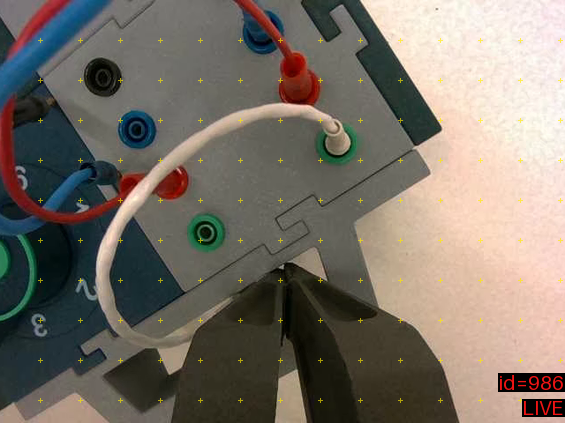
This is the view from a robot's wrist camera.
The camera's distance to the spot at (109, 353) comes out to 6.0 inches.
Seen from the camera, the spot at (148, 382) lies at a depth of 6.7 inches.
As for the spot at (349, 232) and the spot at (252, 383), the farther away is the spot at (349, 232).
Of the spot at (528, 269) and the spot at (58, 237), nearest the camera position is the spot at (58, 237).
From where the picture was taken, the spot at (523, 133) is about 7.9 inches away.
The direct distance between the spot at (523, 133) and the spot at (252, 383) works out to 7.8 inches.
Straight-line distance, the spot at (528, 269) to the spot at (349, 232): 5.3 inches.
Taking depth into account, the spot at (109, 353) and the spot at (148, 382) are 1.1 inches apart.
